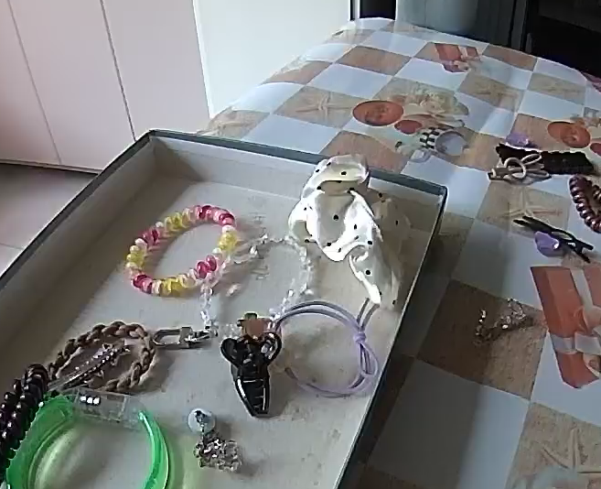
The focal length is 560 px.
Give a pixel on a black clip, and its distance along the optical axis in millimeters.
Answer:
(255,373), 251 millimeters

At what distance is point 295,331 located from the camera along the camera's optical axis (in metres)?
0.284

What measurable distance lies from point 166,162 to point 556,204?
0.280 m

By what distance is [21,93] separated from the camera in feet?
4.262

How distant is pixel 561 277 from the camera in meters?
0.324

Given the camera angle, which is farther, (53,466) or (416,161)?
(416,161)

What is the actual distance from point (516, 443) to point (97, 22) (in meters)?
1.136

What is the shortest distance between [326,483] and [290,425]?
0.108 feet

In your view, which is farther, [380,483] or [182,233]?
[182,233]

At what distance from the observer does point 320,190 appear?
283mm

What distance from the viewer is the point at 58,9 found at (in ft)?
3.546

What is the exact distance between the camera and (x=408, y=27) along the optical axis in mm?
672

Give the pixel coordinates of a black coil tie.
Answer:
(13,428)

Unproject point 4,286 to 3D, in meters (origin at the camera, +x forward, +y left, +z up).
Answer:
(0.281, 0.163, -0.014)

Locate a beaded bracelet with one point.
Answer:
[182,254]

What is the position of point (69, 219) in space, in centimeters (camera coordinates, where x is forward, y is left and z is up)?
(32.5, 13.9, 2.1)

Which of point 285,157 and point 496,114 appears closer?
point 285,157

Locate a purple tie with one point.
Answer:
[342,350]

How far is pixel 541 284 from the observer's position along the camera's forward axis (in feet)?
1.046

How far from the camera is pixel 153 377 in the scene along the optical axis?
0.263 metres

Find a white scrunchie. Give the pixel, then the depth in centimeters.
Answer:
(356, 231), 27.7 centimeters

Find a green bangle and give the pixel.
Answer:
(95, 483)

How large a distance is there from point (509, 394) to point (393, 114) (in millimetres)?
288
